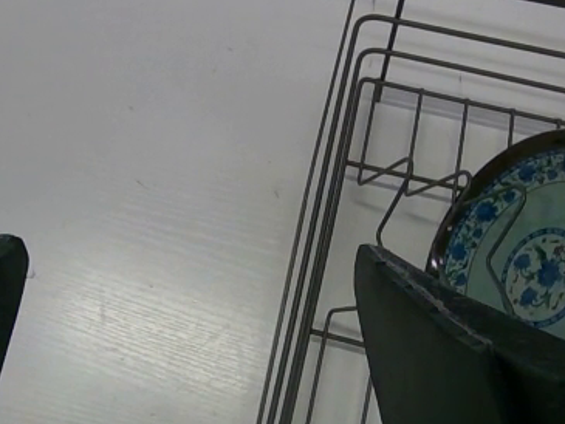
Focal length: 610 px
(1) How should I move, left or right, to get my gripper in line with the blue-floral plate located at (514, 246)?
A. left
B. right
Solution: B
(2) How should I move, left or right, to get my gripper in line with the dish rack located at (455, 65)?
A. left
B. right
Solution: B
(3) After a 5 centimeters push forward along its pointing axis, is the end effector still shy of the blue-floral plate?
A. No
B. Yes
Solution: B
